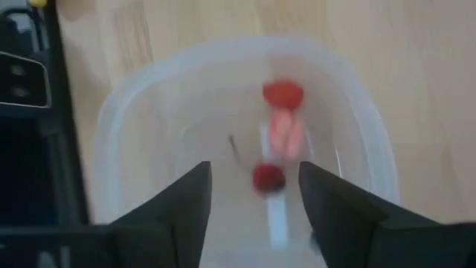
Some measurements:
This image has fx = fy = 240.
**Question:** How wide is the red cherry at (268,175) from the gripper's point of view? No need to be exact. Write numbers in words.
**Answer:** two centimetres

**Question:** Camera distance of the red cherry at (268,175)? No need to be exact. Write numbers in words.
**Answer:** sixteen centimetres

